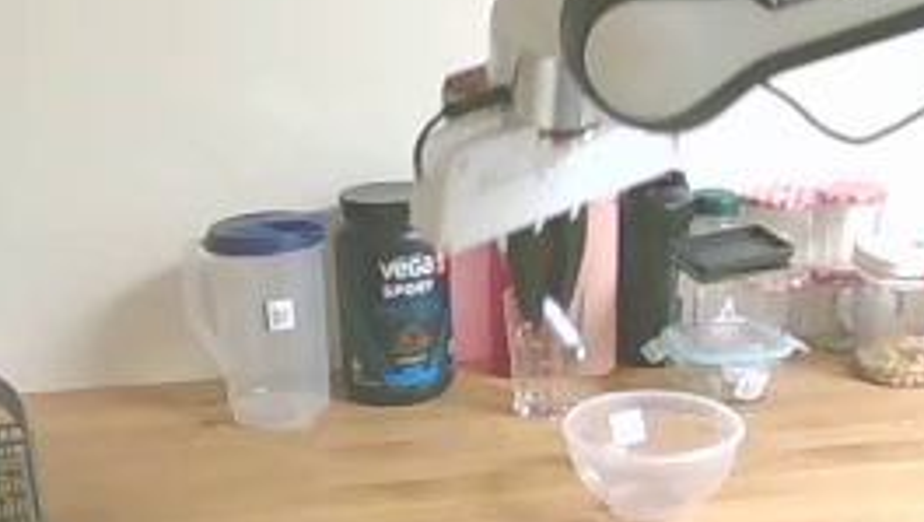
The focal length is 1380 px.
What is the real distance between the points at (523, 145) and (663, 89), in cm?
17.6
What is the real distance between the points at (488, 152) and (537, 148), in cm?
4.3
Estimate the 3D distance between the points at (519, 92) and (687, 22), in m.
0.178
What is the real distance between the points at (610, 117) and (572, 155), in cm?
17.0
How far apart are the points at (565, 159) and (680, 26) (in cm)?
21.8
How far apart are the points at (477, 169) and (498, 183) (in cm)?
2.3
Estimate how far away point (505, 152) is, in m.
0.873
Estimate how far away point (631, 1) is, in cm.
69.5
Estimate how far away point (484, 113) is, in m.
0.866
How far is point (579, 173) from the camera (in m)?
0.920
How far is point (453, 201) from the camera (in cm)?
87.4
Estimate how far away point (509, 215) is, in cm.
90.8
